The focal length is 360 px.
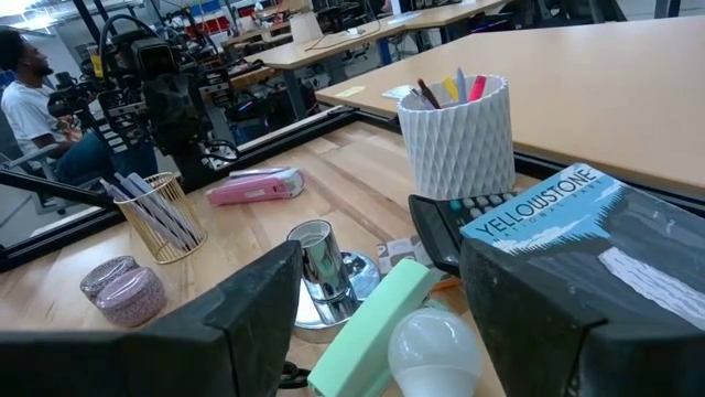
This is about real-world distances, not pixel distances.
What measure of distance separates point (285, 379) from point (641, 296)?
0.252 meters

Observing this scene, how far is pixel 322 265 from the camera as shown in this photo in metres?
0.293

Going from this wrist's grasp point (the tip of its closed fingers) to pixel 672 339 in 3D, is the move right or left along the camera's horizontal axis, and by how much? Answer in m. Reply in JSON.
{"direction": "right", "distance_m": 0.030}

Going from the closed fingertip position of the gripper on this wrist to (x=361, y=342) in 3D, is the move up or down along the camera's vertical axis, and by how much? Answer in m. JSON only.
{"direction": "down", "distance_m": 0.075}

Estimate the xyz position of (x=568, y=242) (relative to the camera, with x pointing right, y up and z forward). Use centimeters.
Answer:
(17.0, -3.3, 27.8)

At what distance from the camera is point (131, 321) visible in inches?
14.72

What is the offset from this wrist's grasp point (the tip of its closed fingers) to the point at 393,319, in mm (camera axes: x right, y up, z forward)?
(18, -62, 134)

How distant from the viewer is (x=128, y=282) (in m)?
0.386

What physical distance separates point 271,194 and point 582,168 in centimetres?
40.9

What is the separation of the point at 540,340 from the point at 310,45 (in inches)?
113.95

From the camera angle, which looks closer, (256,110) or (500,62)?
(500,62)

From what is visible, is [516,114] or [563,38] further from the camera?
[563,38]

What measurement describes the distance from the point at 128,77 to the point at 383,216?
0.447 metres

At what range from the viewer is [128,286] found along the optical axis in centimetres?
38.2

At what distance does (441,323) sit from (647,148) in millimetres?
375

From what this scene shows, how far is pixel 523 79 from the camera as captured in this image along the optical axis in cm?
74.9

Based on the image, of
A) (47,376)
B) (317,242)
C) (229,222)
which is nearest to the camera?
(47,376)

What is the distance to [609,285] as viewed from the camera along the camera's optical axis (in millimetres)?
242

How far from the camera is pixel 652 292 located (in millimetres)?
232

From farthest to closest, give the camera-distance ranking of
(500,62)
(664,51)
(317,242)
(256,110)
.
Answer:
(256,110), (500,62), (664,51), (317,242)

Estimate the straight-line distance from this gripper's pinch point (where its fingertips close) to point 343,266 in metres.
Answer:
0.208

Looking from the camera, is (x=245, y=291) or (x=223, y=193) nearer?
(x=245, y=291)

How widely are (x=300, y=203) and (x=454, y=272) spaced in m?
0.295

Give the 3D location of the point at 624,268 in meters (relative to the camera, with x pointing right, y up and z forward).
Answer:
(0.192, -0.048, 0.250)

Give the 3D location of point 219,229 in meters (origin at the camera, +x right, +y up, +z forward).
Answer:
(-0.192, -0.044, 0.527)

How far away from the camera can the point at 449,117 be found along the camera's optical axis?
0.344 meters

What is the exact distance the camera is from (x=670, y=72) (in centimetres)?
58.3
